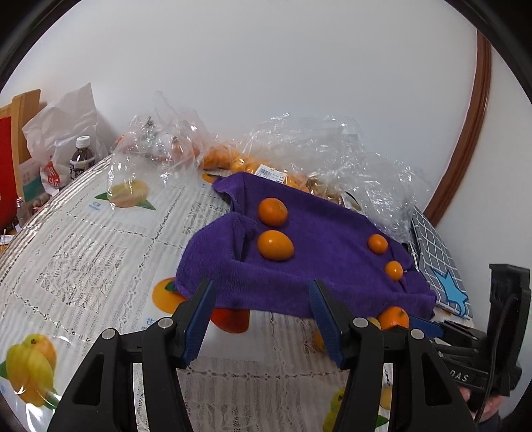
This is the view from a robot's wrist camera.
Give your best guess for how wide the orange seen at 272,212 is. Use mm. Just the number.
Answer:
41
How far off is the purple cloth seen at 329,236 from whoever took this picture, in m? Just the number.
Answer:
0.323
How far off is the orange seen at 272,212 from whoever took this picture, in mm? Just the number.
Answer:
266
